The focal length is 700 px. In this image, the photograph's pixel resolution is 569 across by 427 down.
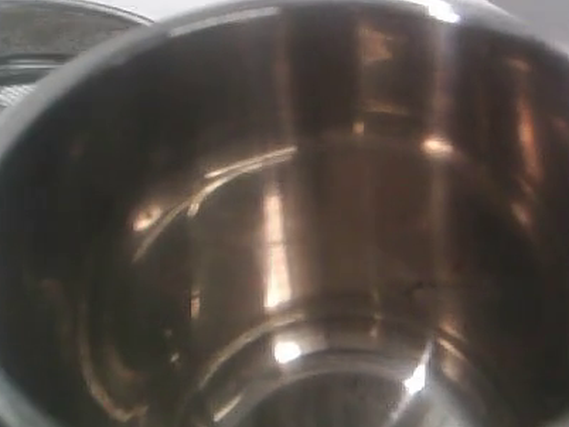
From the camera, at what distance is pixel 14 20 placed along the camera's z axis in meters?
0.306

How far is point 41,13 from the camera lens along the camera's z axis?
12.03 inches

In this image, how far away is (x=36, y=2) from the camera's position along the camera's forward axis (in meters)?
0.303

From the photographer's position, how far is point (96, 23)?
30.8 centimetres

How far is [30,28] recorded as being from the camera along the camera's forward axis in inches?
12.21
